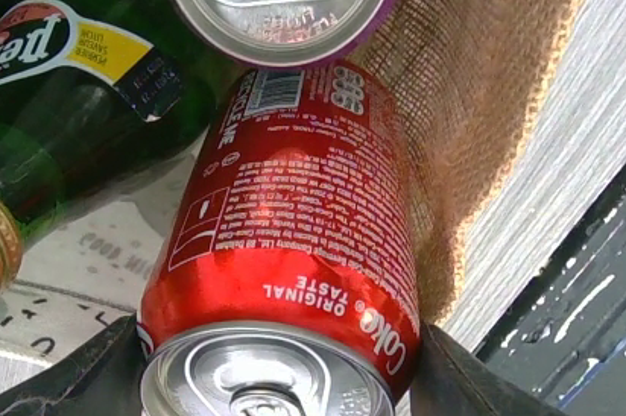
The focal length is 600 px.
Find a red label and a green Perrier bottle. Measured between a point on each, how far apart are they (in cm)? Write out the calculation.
Red label: at (290, 234), depth: about 11.8 cm
Green Perrier bottle: at (88, 87), depth: about 13.3 cm
Gap in the image plane: about 5.6 cm
Depth gap = 13.3 - 11.8 = 1.5 cm
Total distance = sqrt(gap in the image plane^2 + depth gap^2) = sqrt(5.6^2 + 1.5^2) = 5.8 cm
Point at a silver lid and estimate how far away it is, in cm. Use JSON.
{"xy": [263, 398], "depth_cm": 12.1}
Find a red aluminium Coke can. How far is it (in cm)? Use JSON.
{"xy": [277, 318], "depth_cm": 11.0}
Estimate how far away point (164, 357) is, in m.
0.12
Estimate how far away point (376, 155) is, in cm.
14.9
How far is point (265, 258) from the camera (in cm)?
11.4
